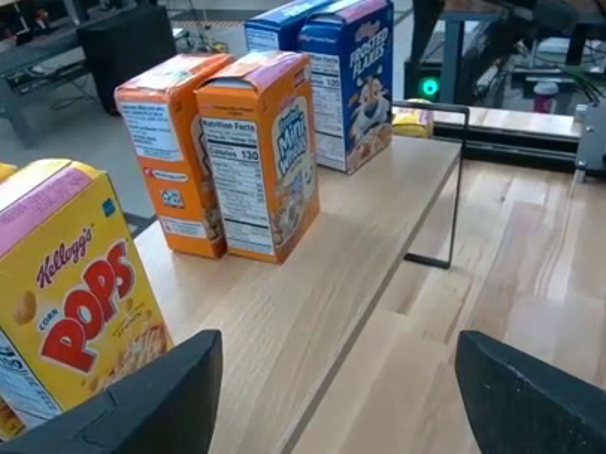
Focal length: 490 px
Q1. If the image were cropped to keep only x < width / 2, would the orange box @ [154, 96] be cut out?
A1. no

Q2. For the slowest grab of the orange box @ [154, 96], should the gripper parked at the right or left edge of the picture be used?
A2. right

